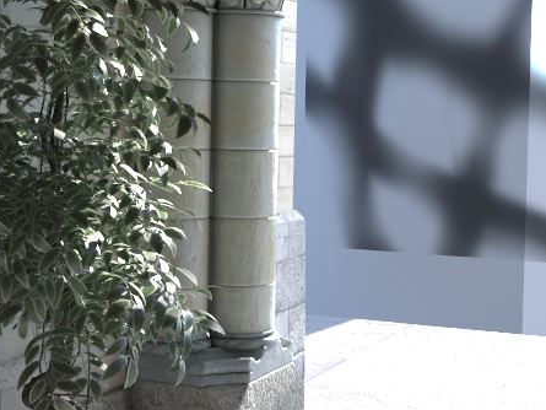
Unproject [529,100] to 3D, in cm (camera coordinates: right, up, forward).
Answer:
(118, 48, 494)

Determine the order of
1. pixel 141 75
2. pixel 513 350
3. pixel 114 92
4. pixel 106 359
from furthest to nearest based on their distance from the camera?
pixel 513 350
pixel 106 359
pixel 141 75
pixel 114 92

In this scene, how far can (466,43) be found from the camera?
5046 mm

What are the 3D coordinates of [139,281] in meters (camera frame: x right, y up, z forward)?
(-0.31, -0.18, 2.54)

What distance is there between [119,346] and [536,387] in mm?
2939

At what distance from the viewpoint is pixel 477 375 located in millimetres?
5166

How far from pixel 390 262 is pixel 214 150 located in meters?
6.25

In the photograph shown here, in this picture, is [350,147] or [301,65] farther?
[301,65]

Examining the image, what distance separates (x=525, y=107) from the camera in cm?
495

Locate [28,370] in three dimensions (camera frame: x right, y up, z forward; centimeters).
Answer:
(-52, -35, 237)

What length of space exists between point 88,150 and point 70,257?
0.84ft

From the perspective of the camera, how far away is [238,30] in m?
3.63

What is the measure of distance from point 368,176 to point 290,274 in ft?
2.54

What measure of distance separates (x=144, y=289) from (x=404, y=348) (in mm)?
3440

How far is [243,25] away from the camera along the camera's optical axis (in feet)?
11.9

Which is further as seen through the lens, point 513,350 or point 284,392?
point 513,350

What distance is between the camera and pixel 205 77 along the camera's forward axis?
3.61m

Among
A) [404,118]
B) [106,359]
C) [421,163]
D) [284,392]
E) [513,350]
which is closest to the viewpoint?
[106,359]

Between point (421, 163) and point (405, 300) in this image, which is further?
point (405, 300)

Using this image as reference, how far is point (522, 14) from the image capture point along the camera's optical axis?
492 centimetres

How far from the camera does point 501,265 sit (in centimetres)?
934

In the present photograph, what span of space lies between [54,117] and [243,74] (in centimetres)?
109

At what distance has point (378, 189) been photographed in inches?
208
